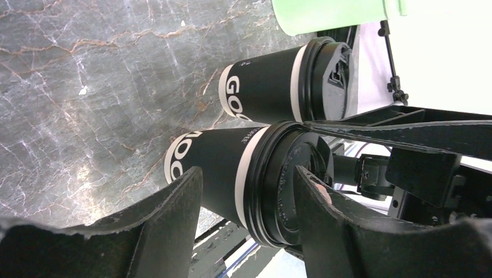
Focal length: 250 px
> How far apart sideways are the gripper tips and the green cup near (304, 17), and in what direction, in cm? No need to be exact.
right: 8 cm
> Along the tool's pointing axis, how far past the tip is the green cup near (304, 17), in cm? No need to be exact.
26 cm
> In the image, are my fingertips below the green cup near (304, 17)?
yes
